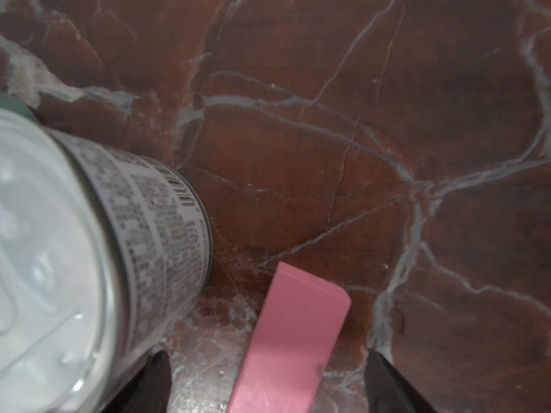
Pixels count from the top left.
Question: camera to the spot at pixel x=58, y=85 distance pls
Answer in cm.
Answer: 11.6 centimetres.

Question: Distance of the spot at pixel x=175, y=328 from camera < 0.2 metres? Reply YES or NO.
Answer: YES.

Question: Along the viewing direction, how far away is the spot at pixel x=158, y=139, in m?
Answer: 0.113 metres.

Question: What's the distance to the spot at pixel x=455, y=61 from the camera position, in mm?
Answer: 104 millimetres.

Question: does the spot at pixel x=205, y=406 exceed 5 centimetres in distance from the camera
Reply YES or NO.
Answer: YES.

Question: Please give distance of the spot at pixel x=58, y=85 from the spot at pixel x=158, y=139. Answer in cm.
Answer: 5.3 centimetres.

